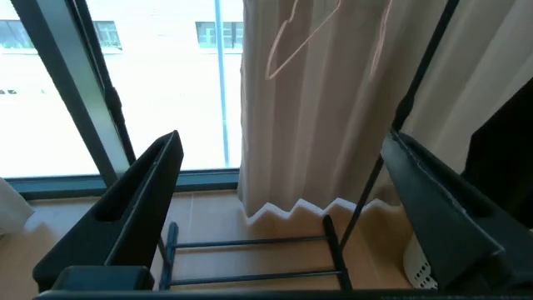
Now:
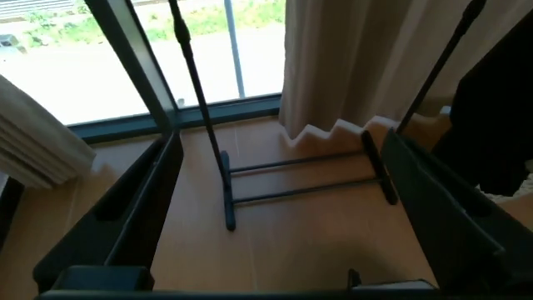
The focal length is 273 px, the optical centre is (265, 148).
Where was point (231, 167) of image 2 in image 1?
[178, 241]
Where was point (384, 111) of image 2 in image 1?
[345, 194]
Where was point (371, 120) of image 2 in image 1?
[332, 202]
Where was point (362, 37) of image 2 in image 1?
[317, 121]
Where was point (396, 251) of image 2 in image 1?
out of view
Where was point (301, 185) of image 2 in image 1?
[251, 270]
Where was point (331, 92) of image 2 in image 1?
[288, 172]
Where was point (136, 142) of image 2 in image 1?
[82, 203]
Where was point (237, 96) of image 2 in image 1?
[197, 167]
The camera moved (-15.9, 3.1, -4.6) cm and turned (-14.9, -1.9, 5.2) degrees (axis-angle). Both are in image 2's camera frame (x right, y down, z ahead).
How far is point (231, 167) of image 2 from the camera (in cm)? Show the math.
In image 1: (178, 241)
Lens distortion: small
Corrected for the turn = (178, 241) rotated by (14.9, 1.9, -5.2) degrees = (197, 173)
Disparity in x = 197 - 231 = -34 px
Pixels from centre = 197 - 265 = -68 px
Depth = (focal length · move right - pixels from centre · move ahead) / disparity = (273 · (-15.9) - (-68) · (-4.6)) / (-34) = (-4340.7 - 312.8) / (-34) = -4653.5 / (-34) = 136.9 cm
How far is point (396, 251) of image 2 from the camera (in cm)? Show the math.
In image 1: out of view, so can't triangulate
Depth ≈ 114.4 cm
